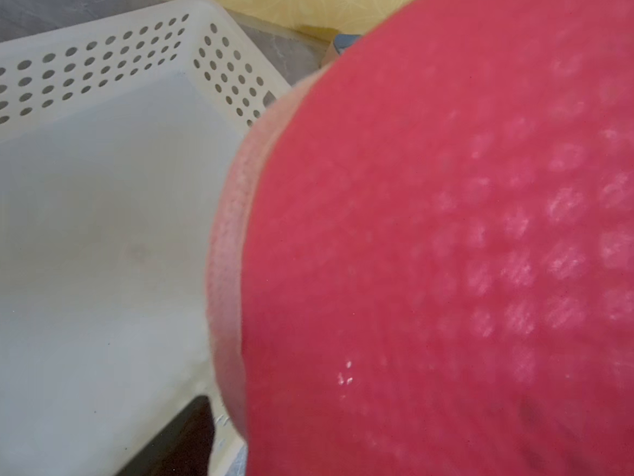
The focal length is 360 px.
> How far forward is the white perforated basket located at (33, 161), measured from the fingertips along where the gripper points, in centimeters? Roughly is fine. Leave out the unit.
19
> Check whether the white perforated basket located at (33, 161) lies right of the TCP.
No.
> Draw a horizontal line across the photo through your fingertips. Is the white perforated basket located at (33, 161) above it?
Yes.
